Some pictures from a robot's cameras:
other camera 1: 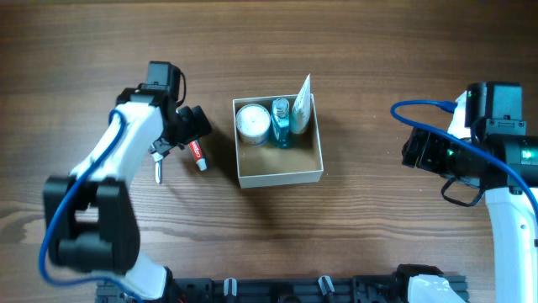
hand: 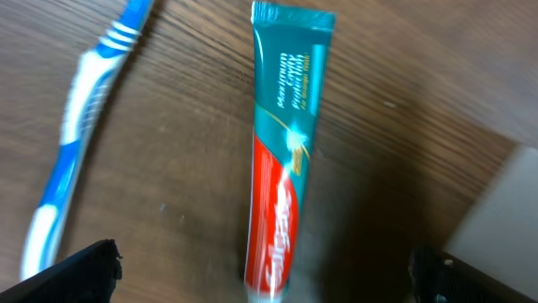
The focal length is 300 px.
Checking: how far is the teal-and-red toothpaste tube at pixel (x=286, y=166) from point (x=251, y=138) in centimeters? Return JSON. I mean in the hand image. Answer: {"result_cm": 2.6}
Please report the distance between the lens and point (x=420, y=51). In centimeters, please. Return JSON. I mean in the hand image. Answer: {"result_cm": 14.1}
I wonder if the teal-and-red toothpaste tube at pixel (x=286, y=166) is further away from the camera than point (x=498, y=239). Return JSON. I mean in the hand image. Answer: {"result": false}
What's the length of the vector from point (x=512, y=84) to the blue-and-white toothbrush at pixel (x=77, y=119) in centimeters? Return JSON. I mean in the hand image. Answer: {"result_cm": 20.5}
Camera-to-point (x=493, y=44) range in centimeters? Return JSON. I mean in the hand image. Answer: {"result_cm": 14.4}
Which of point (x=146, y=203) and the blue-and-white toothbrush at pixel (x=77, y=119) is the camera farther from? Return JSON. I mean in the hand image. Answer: {"result": "point (x=146, y=203)"}
